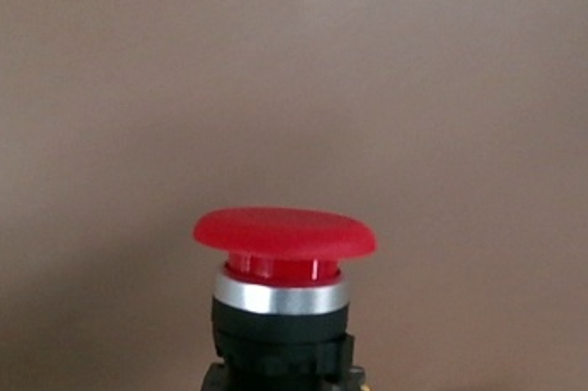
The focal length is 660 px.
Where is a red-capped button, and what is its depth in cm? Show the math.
Location: (278, 246)
Edge pixels: (196, 240), (367, 254)
Apparent span = √((367 − 196)² + (254 − 240)²) = 172 px
Physical span ≈ 3.6 cm
Distance = focal length × physical span ÷ apparent span = 660 × 3.6 ÷ 172 = 13.8 cm
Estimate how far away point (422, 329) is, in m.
0.437
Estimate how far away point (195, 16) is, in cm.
38.2
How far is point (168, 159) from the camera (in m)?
0.401
